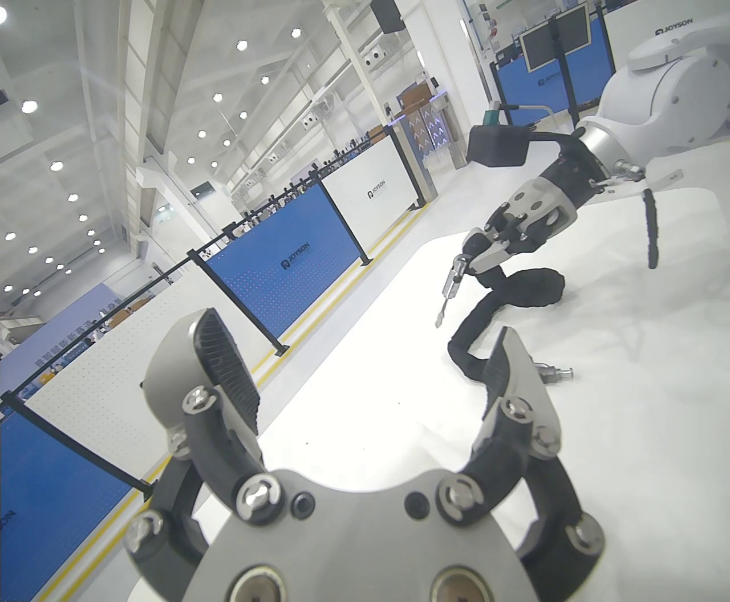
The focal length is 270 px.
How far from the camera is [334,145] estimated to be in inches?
189.50

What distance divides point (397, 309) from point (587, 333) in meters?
0.325

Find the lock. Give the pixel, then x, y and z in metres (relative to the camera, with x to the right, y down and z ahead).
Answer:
(524, 289), at (0.222, -0.027, 0.355)

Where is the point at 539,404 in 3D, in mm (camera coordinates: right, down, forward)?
(57, 29, 82)

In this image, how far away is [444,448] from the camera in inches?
11.73

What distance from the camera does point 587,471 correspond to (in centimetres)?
21.7

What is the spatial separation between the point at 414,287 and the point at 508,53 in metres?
3.810

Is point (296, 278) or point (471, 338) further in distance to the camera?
point (296, 278)

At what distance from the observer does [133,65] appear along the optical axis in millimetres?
2631

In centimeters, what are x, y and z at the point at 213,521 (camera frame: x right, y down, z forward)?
(-21.5, 31.6, 38.9)

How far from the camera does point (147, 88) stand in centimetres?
286.3

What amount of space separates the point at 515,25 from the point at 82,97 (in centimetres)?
492.4

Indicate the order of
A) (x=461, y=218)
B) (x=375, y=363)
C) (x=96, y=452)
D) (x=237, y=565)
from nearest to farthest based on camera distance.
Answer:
(x=237, y=565), (x=375, y=363), (x=96, y=452), (x=461, y=218)

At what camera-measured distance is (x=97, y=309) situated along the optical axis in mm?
4059

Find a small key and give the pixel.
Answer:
(444, 299)

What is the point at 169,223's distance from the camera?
16.566ft

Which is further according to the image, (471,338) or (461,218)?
(461,218)

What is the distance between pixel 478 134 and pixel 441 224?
2681mm

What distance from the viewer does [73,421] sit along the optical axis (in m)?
1.743
